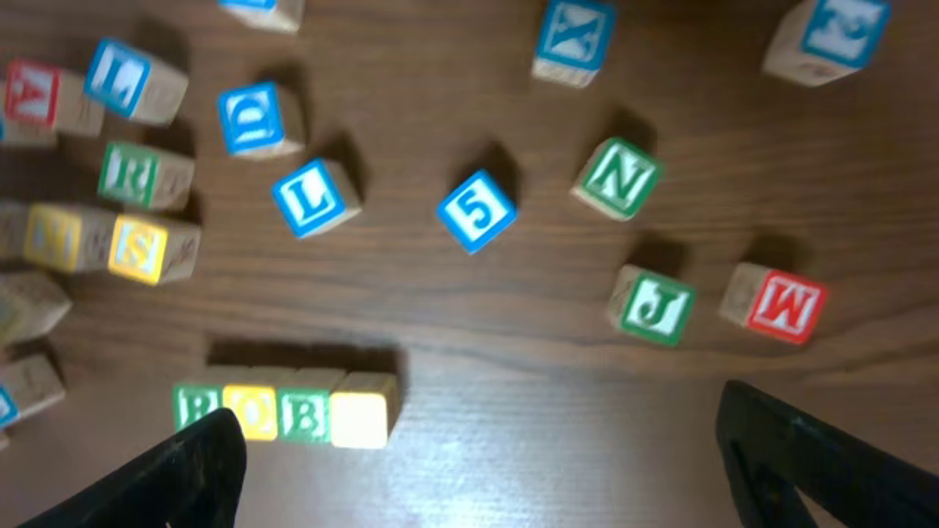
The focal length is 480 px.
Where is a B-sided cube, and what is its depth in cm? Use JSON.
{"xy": [829, 31], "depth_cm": 21.1}
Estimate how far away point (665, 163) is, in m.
0.253
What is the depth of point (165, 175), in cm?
25.4
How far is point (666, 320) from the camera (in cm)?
23.3
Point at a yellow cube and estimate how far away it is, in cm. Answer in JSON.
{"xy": [250, 401], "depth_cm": 25.8}
